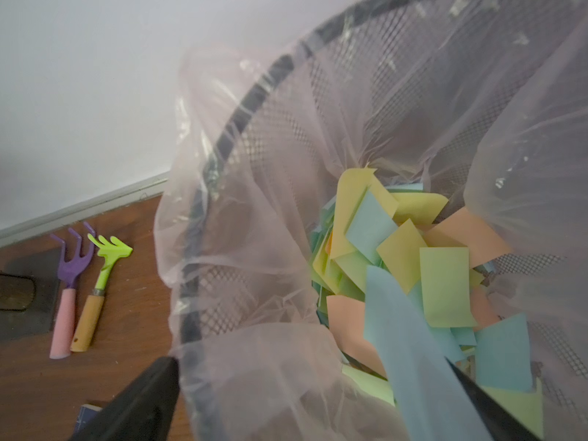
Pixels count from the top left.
Operator: Does the pale yellow sticky note located at (x=397, y=251) lie closer than 40 centimeters to the tips of the claw?
Robot: Yes
Operator: Left of the end effector or right of it, where's the light blue sticky note located at (x=439, y=414)?
Robot: Right
Operator: Depth of the light blue sticky note located at (x=439, y=414) from the viewer? (in cm)
Robot: Approx. 7.3 centimeters
